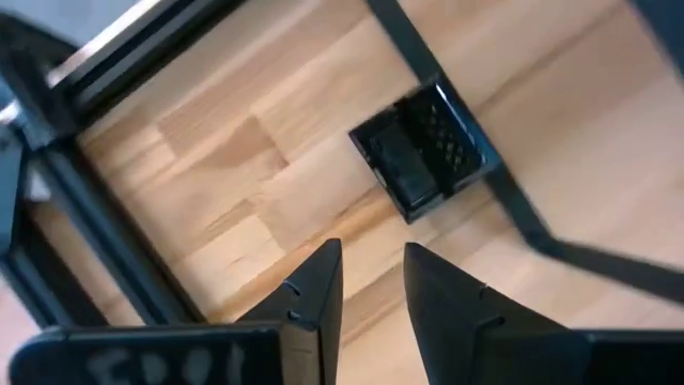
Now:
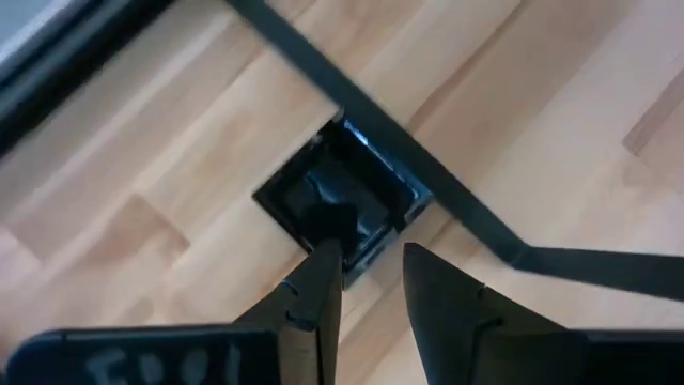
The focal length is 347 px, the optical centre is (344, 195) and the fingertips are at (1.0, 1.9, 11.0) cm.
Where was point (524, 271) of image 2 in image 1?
[545, 255]
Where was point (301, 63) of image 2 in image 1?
[394, 36]
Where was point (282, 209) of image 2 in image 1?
[367, 150]
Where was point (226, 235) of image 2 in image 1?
[319, 162]
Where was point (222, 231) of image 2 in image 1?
[317, 158]
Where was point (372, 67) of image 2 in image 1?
[452, 52]
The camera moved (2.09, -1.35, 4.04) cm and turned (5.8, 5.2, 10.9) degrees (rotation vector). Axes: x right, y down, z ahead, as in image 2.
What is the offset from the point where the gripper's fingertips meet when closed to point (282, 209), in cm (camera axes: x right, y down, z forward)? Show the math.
In image 1: (367, 150)
Lens distortion: small
With the camera's turn undone = (367, 150) rotated by (-5.8, -5.2, -10.9) degrees = (330, 185)
Parallax in x = 330 - 282 = 48 px
Pixels from centre = 330 - 344 = -14 px
Depth = (focal length · move right - pixels from centre · move ahead) / parallax = (347 · 2.09 - (-14) · 4.04) / 48 = (725.23 - (-56.56)) / 48 = 781.79 / 48 = 16.3 cm
Right of the camera = (x - centre x) · depth / focal length = (282 - 344) · 16.3 / 347 = -2.9 cm
Down from the camera = (y - centre y) · depth / focal length = (209 - 195) · 16.3 / 347 = 0.7 cm
Offset = (right, down, depth) - fingertips = (-2.9, 0.7, 16.3) - (1.0, 1.9, 11.0) = (-3.9, -1.2, 5.3) cm
Is that point where the fingertips would close? no
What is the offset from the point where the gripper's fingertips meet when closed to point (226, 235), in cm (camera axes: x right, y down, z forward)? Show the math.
In image 1: (319, 162)
Lens distortion: small
With the camera's turn undone = (319, 162) rotated by (-5.8, -5.2, -10.9) degrees = (285, 205)
Parallax in x = 285 - 226 = 59 px
Pixels from centre = 285 - 344 = -59 px
Depth = (focal length · move right - pixels from centre · move ahead) / parallax = (347 · 2.09 - (-59) · 4.04) / 59 = (725.23 - (-238.36)) / 59 = 963.59 / 59 = 16.3 cm
Right of the camera = (x - centre x) · depth / focal length = (226 - 344) · 16.3 / 347 = -5.5 cm
Down from the camera = (y - centre y) · depth / focal length = (235 - 195) · 16.3 / 347 = 1.9 cm
Offset = (right, down, depth) - fingertips = (-5.5, 1.9, 16.3) - (1.0, 1.9, 11.0) = (-6.5, 0.0, 5.3) cm
Is that point where the fingertips would close? no
